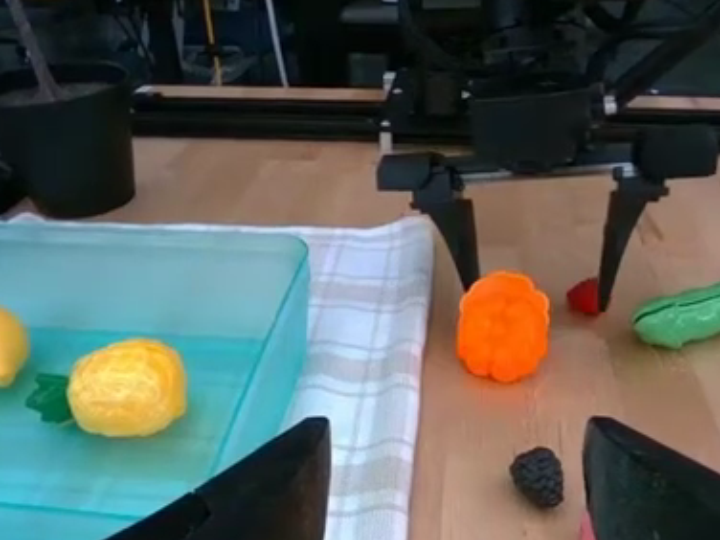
Is the blackberry on the right-hand or left-hand side of the bumpy yellow fruit at (x=127, y=380) in this picture?
Answer:
Right.
To put the bumpy yellow fruit at (x=127, y=380) at the blackberry, which way in the frame must it move? Answer with up or down.
Answer:
Down.
